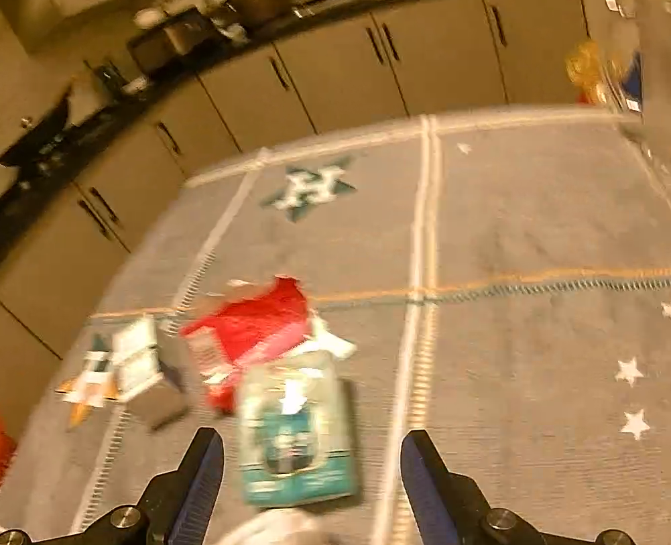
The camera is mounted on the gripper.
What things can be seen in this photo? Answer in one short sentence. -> A green and white packet, a red wrapper and a small box sit on a cloth, with kitchen cabinets and a counter behind.
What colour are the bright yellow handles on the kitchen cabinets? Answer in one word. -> Black
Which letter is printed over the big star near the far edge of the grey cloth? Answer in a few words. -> A white letter H
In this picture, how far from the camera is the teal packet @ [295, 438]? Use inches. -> The estimated depth of the teal packet @ [295, 438] from the camera is 7.2 inches.
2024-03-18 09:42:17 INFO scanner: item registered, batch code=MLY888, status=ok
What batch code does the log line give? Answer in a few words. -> MLY888
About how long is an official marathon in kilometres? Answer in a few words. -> About 42.2 kilometres
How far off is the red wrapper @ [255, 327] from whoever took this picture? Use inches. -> The camera is separated from the red wrapper @ [255, 327] by 10.4 inches.
